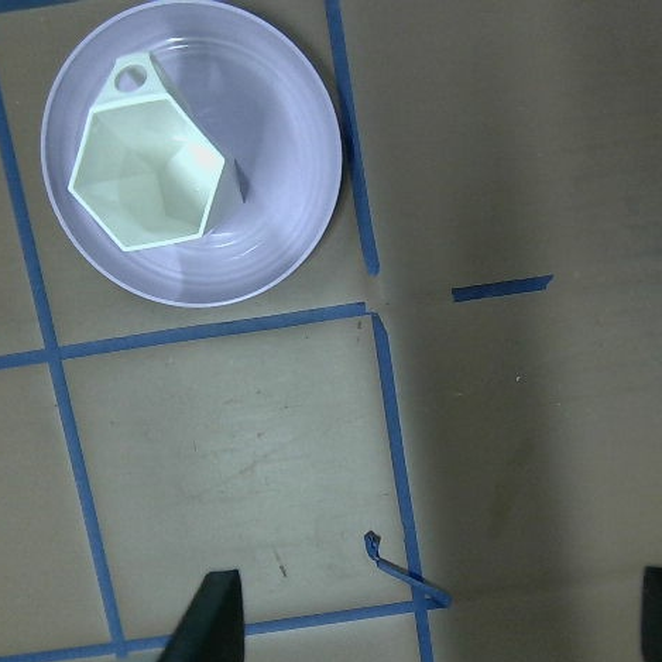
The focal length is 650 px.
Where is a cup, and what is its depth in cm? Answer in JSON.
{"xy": [146, 175], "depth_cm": 43.9}
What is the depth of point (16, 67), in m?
0.45
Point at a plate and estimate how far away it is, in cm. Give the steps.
Position in the image: (278, 170)
Edge pixels: (41, 153), (342, 153)
Span in the image = 342 - 41 = 301 px
Real span ≈ 20.1 cm
Depth = focal length · real span / span in the image = 650 · 20.1 / 301 = 43.4 cm
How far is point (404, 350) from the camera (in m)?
0.48
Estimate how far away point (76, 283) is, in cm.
47.3
